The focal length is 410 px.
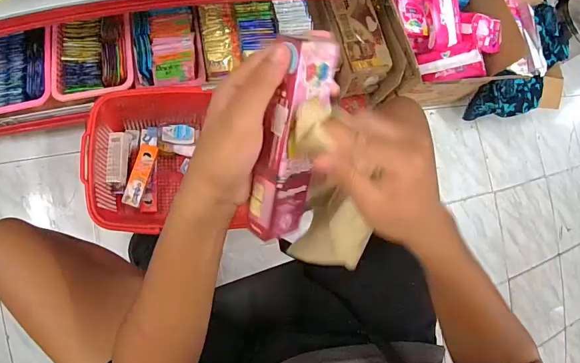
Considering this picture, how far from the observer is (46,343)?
39.9 centimetres

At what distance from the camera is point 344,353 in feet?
1.403

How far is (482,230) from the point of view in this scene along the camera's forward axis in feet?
4.058

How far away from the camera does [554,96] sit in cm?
119.7

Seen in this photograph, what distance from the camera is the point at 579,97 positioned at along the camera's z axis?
1557 mm

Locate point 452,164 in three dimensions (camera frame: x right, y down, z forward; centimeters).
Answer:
(52.4, -4.6, 124.4)

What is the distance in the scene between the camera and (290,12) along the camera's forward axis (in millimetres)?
1017

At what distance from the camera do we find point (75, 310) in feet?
1.357

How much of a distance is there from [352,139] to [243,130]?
7.5 cm

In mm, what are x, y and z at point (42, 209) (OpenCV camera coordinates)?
(-615, 82, 890)

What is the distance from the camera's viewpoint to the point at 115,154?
87.4 cm

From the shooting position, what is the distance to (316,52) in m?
0.264

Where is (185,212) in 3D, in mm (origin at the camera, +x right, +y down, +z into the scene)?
(-79, 24, 302)
